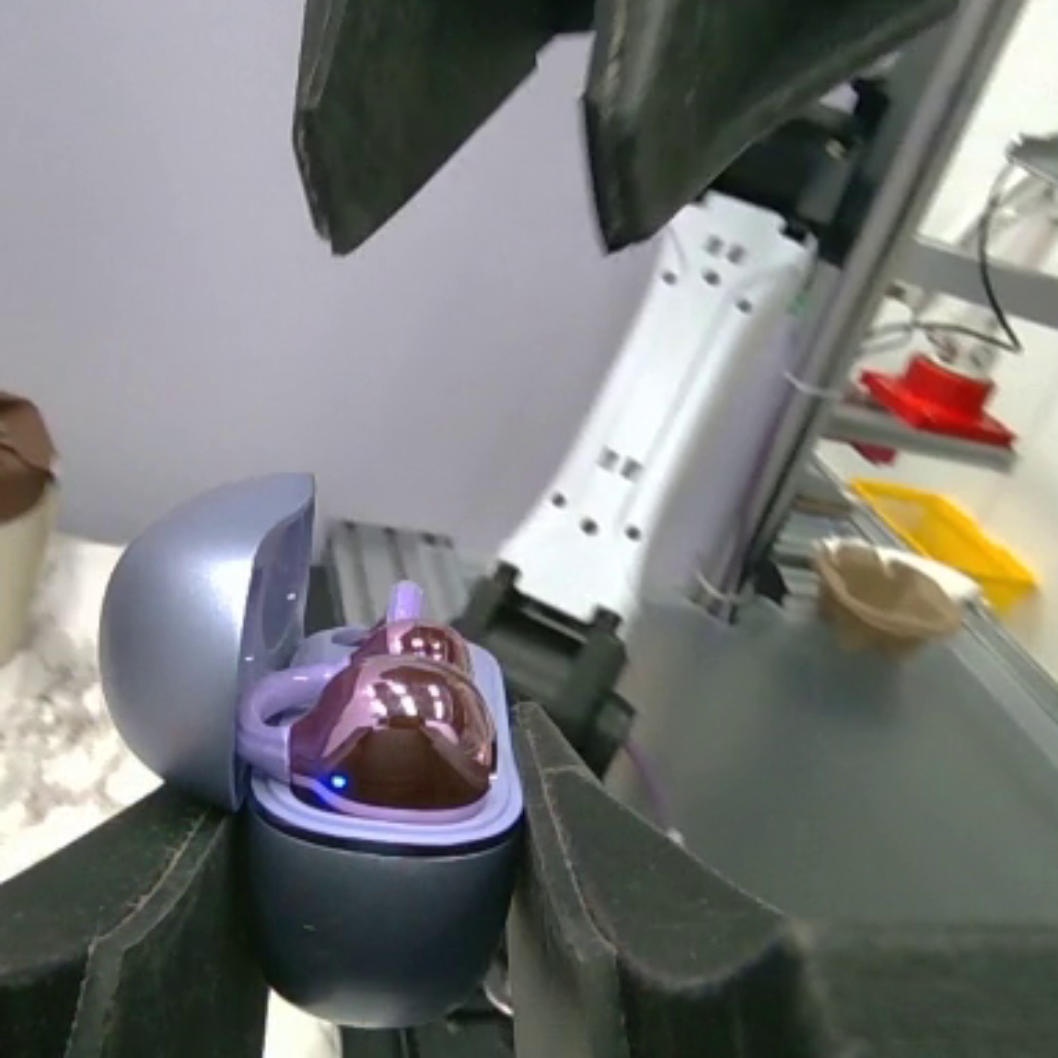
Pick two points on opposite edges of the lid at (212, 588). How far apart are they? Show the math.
Real size ~ 3.1 cm
Endpoints: (146, 767), (255, 477)
Size in the image = sqrt((255 - 146)**2 + (767 - 477)**2) = 310 px
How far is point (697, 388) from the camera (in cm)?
44.9
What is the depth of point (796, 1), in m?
0.131
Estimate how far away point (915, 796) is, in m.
0.681
